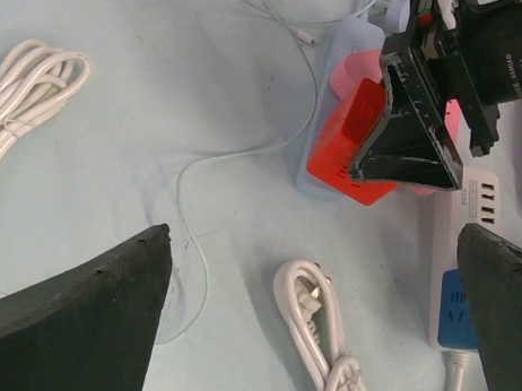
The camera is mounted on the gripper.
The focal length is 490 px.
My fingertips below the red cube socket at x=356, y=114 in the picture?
yes
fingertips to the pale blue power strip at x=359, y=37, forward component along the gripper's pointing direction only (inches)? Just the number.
12.5
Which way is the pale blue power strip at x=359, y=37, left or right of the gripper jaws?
right
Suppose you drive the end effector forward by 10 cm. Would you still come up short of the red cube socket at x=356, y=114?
yes
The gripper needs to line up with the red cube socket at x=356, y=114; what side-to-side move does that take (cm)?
2.8 to the right
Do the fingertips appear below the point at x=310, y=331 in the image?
no
